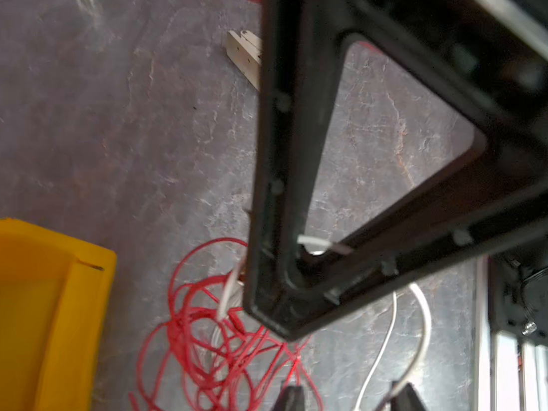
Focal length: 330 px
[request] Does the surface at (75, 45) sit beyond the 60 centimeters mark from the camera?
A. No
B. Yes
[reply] A.
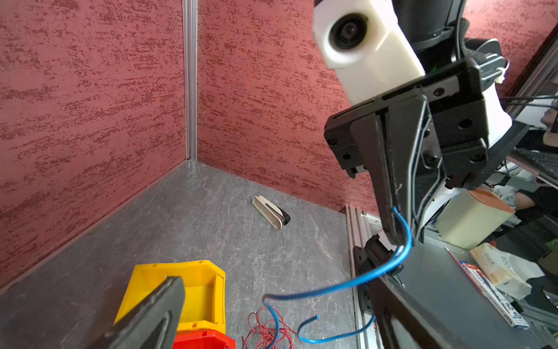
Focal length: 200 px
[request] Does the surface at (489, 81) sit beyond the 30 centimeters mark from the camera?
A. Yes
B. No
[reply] B.
